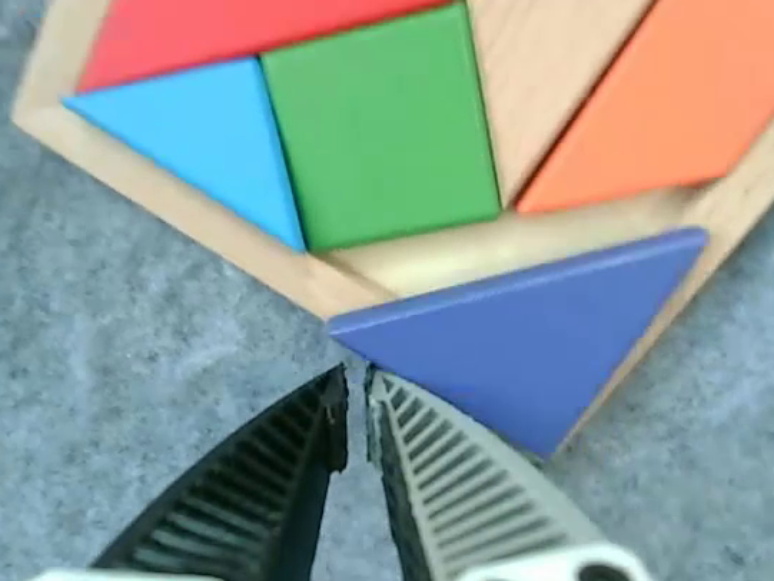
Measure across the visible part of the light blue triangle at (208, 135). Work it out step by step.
True size ≈ 2.4 cm
Edge pixels: (182, 178), (255, 60)
Apparent size = √((255 − 182)² + (178 − 60)²) = 139 px
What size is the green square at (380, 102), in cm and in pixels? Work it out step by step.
True size ≈ 3.5 cm
Edge pixels: (362, 29), (412, 233)
Apparent size = √((412 − 362)² + (233 − 29)²) = 210 px
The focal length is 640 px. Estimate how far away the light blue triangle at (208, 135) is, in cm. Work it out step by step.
Depth = focal length × true size ÷ apparent size = 640 × 2.4 ÷ 139 = 11.1 cm
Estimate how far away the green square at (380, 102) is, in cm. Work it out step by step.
Depth = focal length × true size ÷ apparent size = 640 × 3.5 ÷ 210 = 10.7 cm
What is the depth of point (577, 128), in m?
0.11
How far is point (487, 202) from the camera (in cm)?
11.1
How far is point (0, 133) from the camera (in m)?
0.13
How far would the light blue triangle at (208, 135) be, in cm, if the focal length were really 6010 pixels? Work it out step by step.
Depth = focal length × true size ÷ apparent size = 6010 × 2.4 ÷ 139 = 103.8 cm
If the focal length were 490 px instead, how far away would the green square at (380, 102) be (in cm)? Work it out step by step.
Depth = focal length × true size ÷ apparent size = 490 × 3.5 ÷ 210 = 8.2 cm
